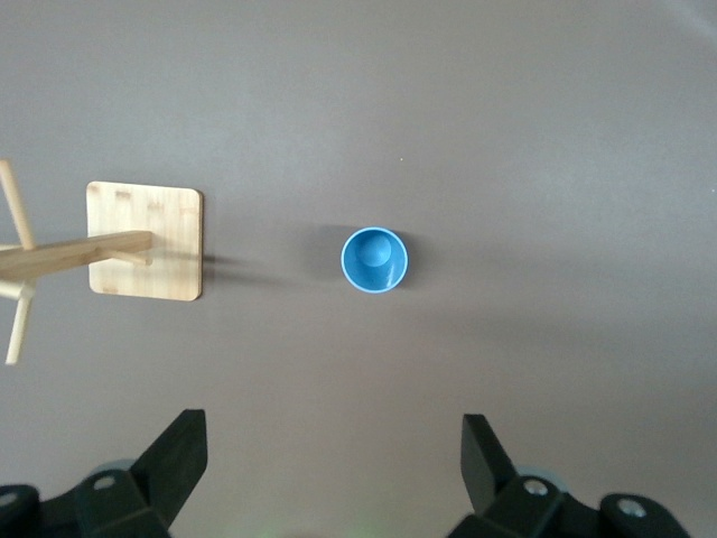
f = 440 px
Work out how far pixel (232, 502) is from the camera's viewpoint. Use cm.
roughly 69.9 cm
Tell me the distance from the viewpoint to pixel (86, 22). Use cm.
roughly 57.5 cm
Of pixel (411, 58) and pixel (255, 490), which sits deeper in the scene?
pixel (255, 490)
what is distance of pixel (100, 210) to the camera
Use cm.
roughly 61.0 cm
